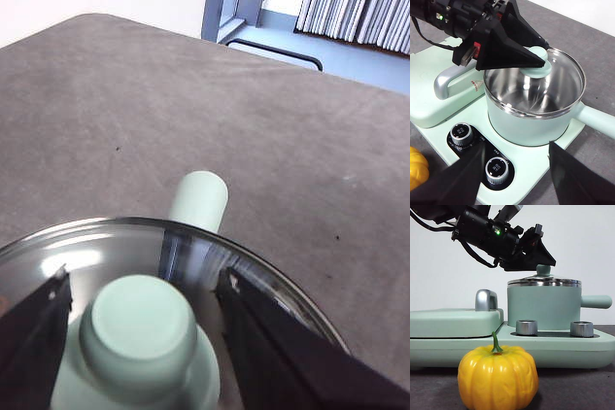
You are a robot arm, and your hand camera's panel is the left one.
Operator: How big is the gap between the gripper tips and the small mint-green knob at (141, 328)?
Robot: Around 0.014 metres
